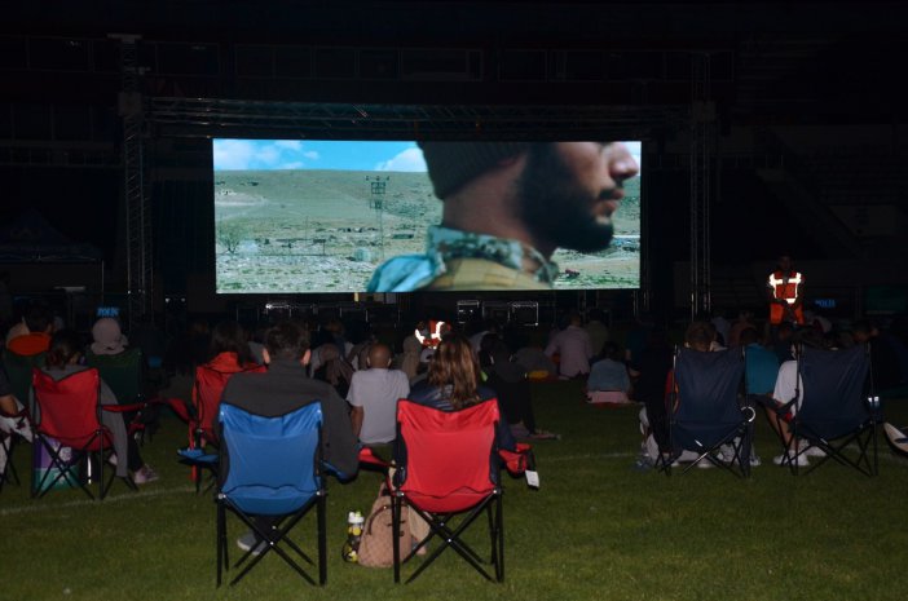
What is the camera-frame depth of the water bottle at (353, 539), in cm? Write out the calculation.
Edges: (357, 510), (350, 562)
Real size across the line of sight ~ 30.3 cm
Size in pixels = sqrt((357 - 350)**2 + (562 - 510)**2) = 52 px
Focal length ~ 1090 px
Depth = focal length * real size / size in pixels = 1090 * 30.3 / 52 = 635.1 cm
